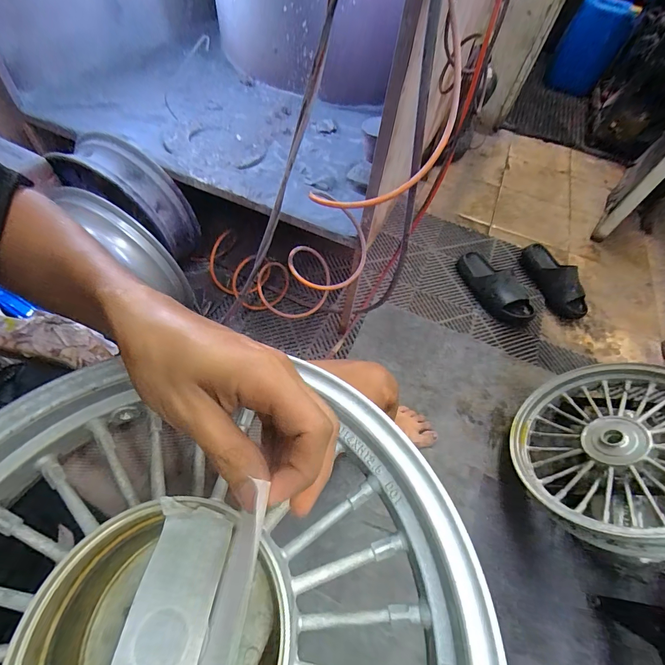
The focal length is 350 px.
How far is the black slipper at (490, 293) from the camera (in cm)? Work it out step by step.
Opposite edges: (464, 253), (526, 325)
True span parallel to the image plane ≈ 29.5 cm
Apparent span = √((526 − 464)² + (325 − 253)²) = 95 px
Depth = focal length × true span ÷ apparent span = 350 × 29.5 ÷ 95 = 108.7 cm
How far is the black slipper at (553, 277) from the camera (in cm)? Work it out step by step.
Opposite edges: (533, 243), (581, 318)
True span parallel to the image plane ≈ 28.8 cm
Apparent span = √((581 − 533)² + (318 − 243)²) = 89 px
Depth = focal length × true span ÷ apparent span = 350 × 28.8 ÷ 89 = 113.3 cm
